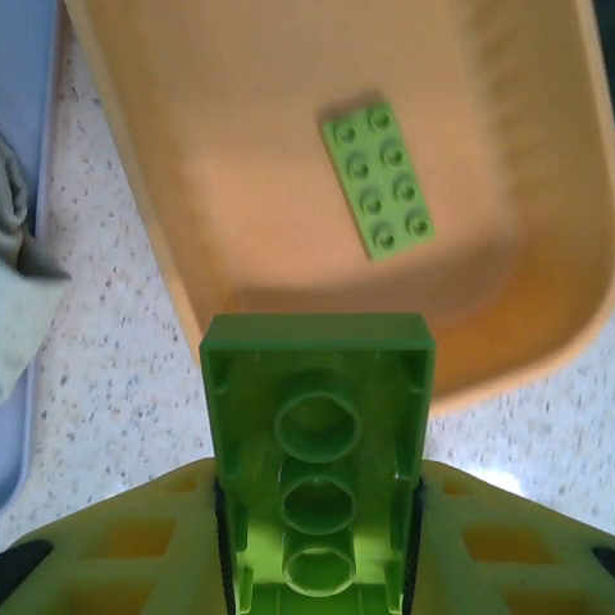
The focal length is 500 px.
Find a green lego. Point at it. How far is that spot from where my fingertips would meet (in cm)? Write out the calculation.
Where the fingertips would meet: at (319, 490), depth ≈ 9.3 cm
Green lego: at (365, 141), depth ≈ 21.6 cm
Forward = object depth − fingertip depth = 21.6 − 9.3 = 12.3 cm
Right of the fingertips ≈ 2.2 cm
Down from the fingertips ≈ -10.6 cm
Distance = √(forward² + right² + down²) = √(12.3² + 2.2² + (-10.6)²) = 16.4 cm
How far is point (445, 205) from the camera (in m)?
0.232
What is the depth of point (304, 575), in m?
0.080
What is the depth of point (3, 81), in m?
0.202
